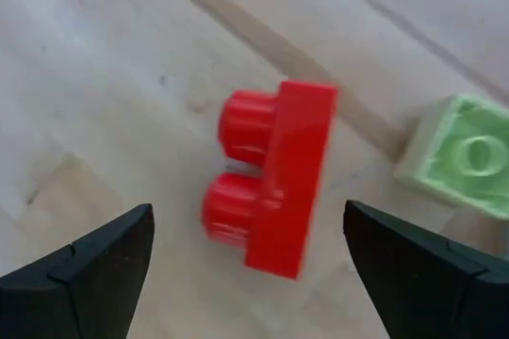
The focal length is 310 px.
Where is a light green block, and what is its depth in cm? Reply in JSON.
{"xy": [467, 154], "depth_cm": 10.1}
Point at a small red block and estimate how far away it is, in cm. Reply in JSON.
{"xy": [275, 192], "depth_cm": 9.8}
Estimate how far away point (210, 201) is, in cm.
10.9
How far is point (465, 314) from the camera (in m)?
0.06
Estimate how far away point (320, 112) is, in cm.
9.4
